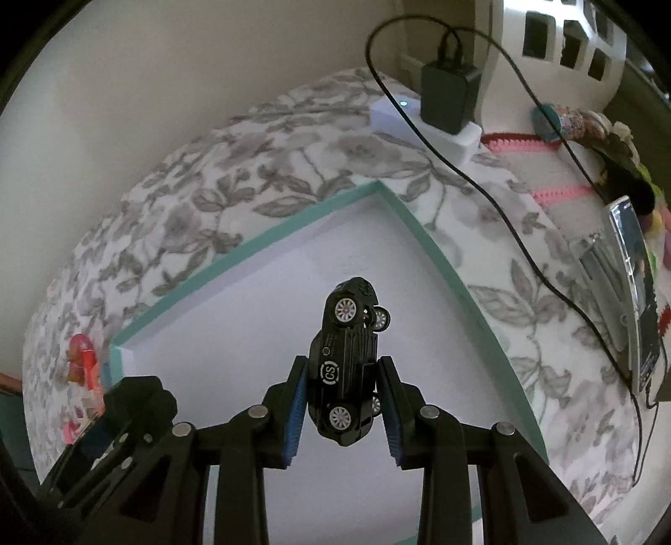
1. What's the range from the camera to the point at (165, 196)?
About 27.3 centimeters from the camera.
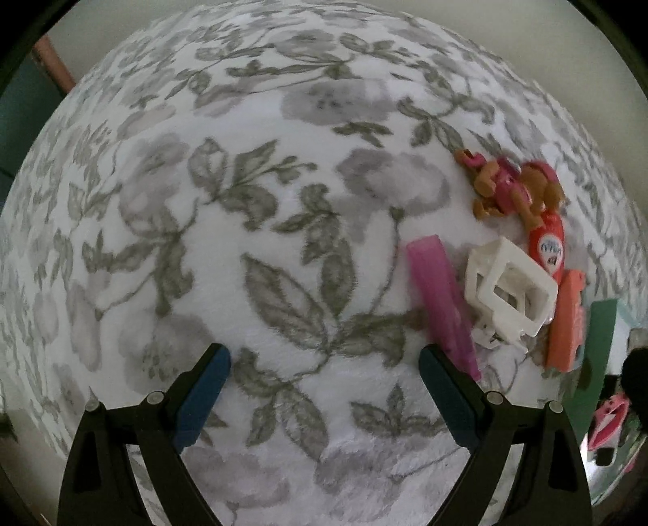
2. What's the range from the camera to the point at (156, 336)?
About 11.2 centimeters from the camera.
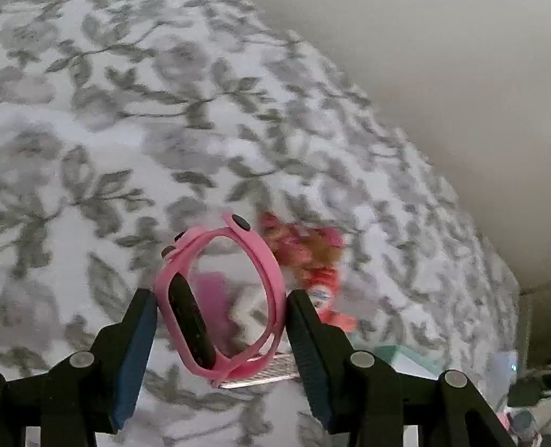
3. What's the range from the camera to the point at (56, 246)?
About 19.3 centimeters from the camera.
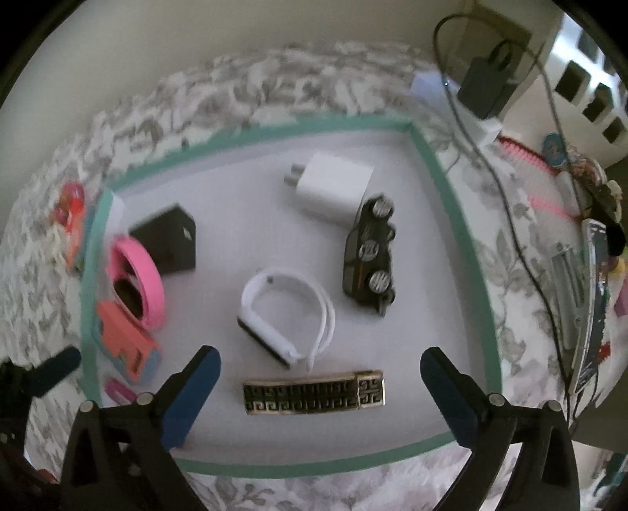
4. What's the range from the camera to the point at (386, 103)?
About 20.8 centimeters from the camera.
